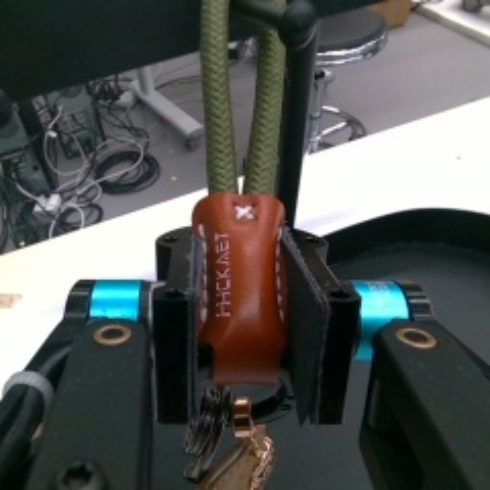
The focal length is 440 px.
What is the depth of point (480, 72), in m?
1.799
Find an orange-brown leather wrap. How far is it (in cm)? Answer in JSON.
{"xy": [237, 219], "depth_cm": 9.9}
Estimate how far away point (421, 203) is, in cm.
31.5
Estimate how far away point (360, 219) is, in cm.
31.1
